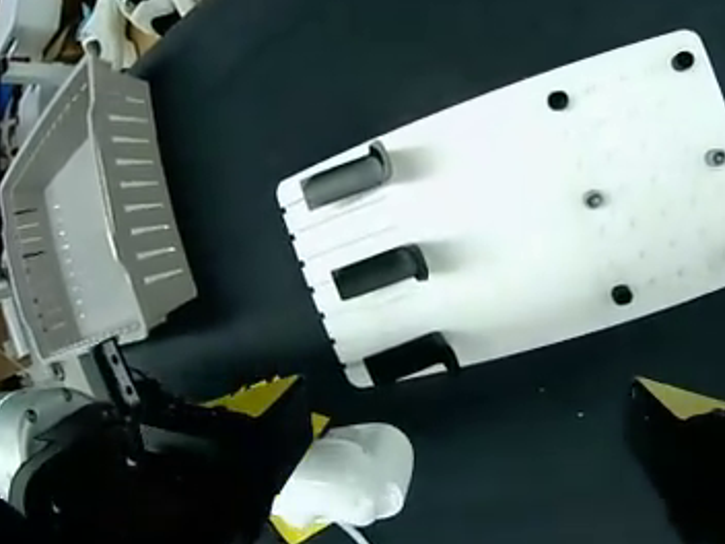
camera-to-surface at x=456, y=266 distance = 10.4in.
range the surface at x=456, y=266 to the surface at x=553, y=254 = 2.4in.
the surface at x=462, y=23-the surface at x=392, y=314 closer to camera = The surface at x=462, y=23.
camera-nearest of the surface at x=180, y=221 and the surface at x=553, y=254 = The surface at x=553, y=254.
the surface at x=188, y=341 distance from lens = 16.1in.
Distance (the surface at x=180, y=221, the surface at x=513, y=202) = 11.5in.
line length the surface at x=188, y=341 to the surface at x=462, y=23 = 14.5in.
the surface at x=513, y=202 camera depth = 9.4in.
